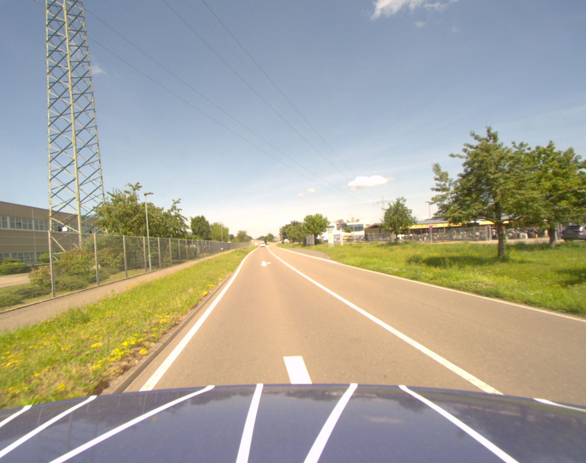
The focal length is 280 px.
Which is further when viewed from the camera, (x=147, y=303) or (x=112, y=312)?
(x=147, y=303)

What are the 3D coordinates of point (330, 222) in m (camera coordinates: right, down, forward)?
(7.76, -2.01, 64.02)

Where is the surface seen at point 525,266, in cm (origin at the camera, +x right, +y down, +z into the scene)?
(935, 148, 1255)

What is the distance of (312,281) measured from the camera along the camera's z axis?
37.9 ft

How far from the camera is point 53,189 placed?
2118 centimetres

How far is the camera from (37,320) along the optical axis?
5.79 m

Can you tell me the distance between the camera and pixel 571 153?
17.7 metres

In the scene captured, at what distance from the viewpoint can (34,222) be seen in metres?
41.4

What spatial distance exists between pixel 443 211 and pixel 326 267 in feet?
22.7

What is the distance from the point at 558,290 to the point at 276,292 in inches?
318

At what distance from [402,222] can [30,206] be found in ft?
183

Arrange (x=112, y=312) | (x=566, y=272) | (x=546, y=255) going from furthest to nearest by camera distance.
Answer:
1. (x=546, y=255)
2. (x=566, y=272)
3. (x=112, y=312)

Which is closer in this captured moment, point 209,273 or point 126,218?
point 209,273

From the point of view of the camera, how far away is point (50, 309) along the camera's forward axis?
6.89 metres

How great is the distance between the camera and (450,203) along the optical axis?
44.9 feet

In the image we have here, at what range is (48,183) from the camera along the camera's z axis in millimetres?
20802

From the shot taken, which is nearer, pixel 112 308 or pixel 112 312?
pixel 112 312

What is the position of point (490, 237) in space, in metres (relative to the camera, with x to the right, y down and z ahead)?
(27.56, 0.97, 43.25)

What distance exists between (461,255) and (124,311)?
19669mm

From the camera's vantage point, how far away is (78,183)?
67.7 ft

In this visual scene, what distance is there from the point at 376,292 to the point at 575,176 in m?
13.8

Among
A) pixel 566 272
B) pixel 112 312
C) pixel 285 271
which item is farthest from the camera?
pixel 285 271

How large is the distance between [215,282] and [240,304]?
3.63m
